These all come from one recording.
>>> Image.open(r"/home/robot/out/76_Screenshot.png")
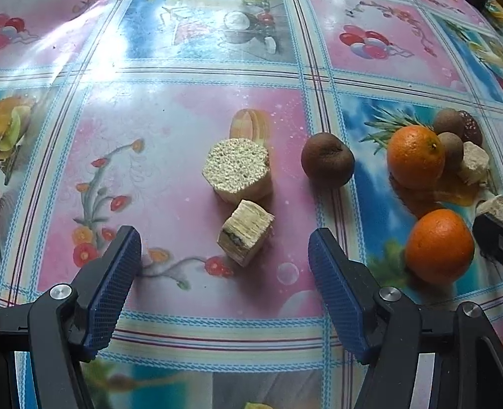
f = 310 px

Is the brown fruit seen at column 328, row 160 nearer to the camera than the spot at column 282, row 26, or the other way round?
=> brown fruit seen at column 328, row 160
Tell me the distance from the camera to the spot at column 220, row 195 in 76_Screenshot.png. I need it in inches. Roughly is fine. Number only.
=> 5
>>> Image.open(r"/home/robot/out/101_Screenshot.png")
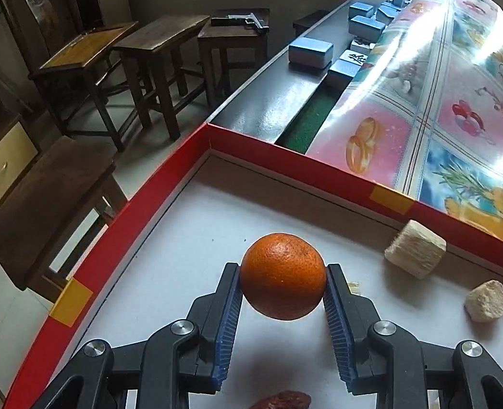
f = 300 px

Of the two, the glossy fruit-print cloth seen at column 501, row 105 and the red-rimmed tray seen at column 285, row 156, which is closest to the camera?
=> red-rimmed tray
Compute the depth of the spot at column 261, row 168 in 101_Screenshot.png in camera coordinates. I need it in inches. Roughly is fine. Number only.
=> 7
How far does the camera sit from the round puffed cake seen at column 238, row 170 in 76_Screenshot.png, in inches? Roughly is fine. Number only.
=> 5
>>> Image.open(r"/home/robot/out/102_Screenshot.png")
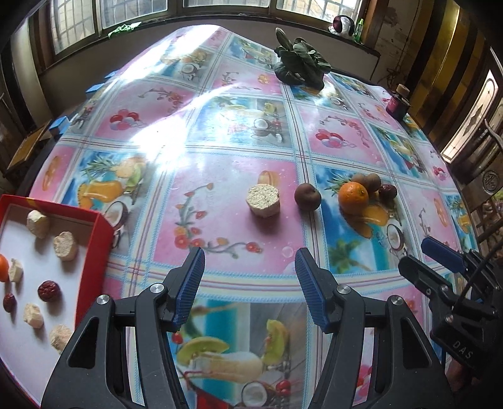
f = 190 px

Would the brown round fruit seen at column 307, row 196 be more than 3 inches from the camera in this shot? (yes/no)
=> yes
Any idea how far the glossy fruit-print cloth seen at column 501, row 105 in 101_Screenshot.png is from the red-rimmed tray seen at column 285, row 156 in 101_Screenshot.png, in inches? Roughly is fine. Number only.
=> 11
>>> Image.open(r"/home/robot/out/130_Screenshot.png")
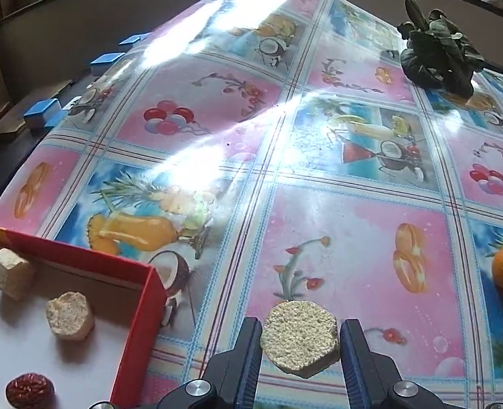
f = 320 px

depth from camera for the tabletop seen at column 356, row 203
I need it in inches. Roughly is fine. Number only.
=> 9
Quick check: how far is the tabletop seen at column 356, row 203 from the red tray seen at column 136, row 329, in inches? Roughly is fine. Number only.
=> 6
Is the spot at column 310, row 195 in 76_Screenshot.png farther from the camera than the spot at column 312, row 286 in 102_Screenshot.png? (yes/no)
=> yes
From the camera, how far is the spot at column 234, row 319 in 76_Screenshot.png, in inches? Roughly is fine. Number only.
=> 5
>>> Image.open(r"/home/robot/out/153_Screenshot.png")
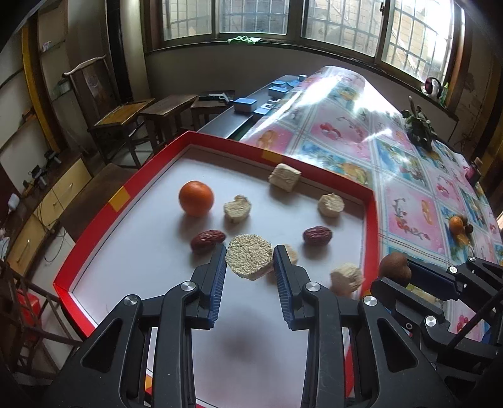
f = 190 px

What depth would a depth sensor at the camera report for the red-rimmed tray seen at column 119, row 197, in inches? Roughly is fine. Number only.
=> 7
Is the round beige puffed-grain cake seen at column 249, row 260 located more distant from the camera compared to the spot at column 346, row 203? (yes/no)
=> no
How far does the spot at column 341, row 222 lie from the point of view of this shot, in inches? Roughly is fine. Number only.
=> 8
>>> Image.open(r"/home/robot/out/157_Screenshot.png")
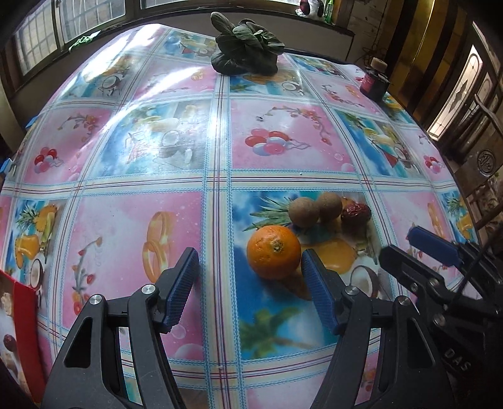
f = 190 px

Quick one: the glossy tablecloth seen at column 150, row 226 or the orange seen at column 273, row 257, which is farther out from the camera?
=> glossy tablecloth
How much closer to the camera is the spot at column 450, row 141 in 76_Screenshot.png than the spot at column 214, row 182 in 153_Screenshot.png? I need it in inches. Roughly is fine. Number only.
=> 3
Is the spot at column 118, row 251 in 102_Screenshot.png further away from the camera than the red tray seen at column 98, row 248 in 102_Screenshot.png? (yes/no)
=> yes
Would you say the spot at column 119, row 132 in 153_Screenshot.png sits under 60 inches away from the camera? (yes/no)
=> yes
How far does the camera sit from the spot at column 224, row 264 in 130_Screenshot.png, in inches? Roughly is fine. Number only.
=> 7
